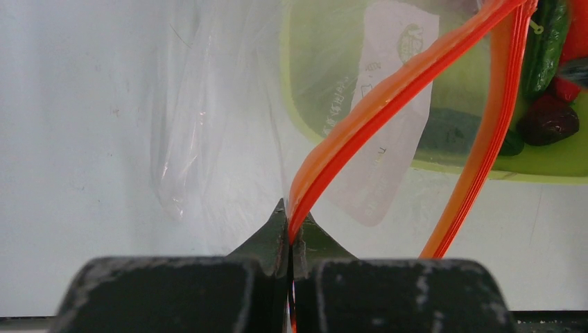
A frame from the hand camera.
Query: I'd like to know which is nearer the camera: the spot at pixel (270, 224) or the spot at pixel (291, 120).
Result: the spot at pixel (270, 224)
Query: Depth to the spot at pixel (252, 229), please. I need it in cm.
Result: 34.6 cm
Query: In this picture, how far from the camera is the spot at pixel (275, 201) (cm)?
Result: 34.1 cm
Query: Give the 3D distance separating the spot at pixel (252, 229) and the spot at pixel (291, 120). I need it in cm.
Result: 13.5 cm
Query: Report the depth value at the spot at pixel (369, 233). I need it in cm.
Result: 36.0 cm
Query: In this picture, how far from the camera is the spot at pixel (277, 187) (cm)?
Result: 33.9 cm
